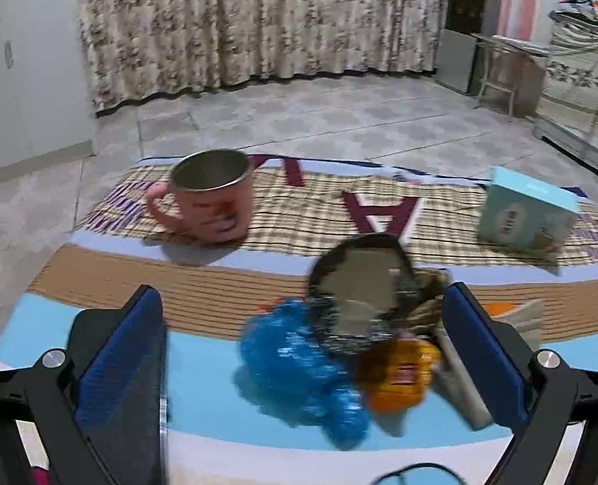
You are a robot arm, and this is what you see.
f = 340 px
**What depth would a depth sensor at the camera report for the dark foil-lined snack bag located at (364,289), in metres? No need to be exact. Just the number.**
0.21

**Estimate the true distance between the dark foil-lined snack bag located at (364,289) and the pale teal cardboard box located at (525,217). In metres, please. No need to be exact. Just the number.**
0.22

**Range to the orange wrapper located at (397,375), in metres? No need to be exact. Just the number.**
0.20

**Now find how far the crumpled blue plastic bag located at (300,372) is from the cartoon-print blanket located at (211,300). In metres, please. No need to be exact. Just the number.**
0.11

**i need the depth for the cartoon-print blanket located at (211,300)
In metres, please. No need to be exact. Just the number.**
0.27

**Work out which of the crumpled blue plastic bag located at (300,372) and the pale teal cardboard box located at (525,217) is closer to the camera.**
crumpled blue plastic bag

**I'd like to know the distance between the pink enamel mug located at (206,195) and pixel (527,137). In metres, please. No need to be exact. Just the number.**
2.27

